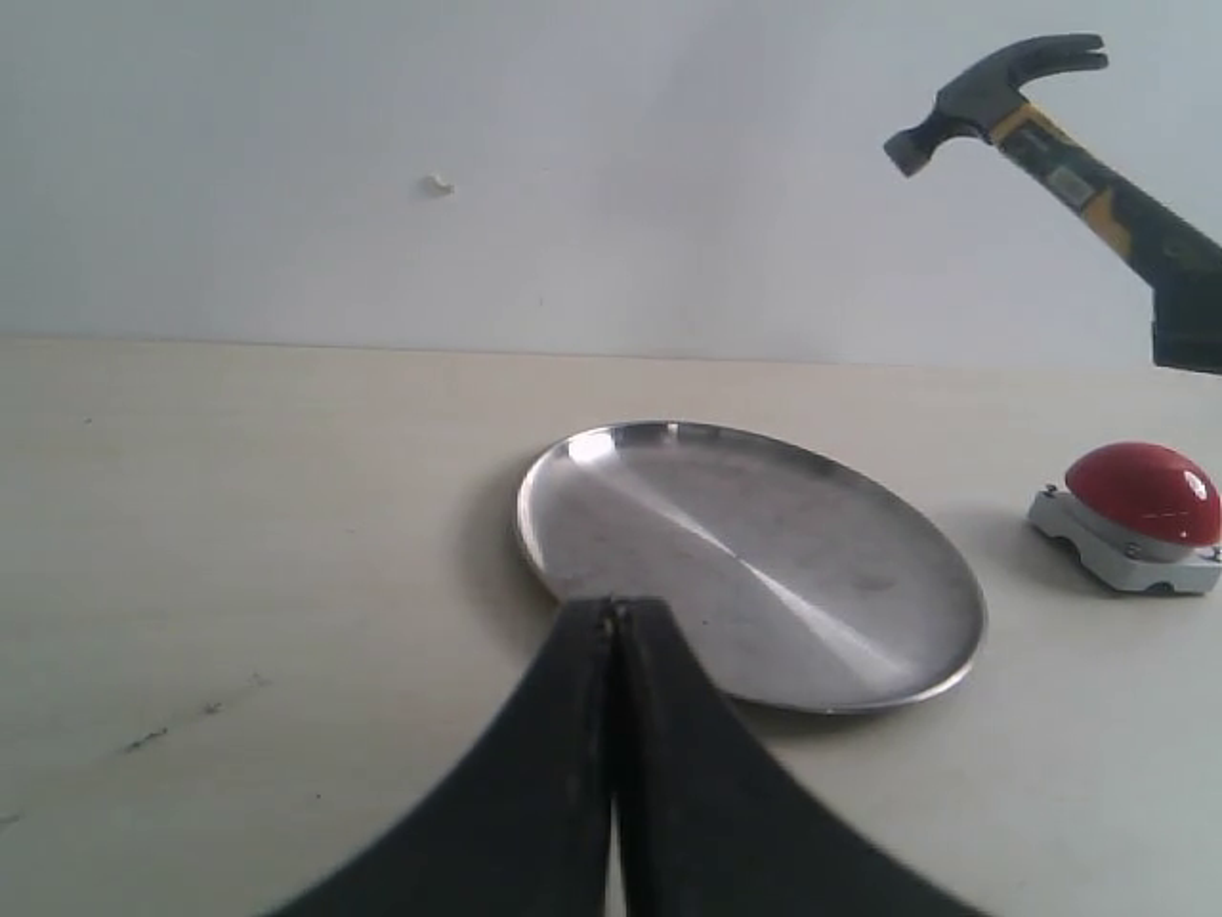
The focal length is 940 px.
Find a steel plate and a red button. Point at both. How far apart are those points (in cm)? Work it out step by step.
Steel plate: pixel (816, 593), depth ≈ 51.0 cm
Red button: pixel (1138, 486), depth ≈ 56.3 cm
Difference in the image plane ≈ 20.9 cm
Depth difference = 56.3 - 51.0 = 5.3 cm
Straight-line distance = √(difference in the image plane² + depth difference²) = √(20.9² + 5.3²) = 21.6 cm
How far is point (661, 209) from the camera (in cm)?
70.5
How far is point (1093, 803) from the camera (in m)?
0.409
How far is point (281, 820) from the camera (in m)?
0.331
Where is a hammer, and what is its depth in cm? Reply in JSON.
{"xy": [1093, 186], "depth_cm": 41.2}
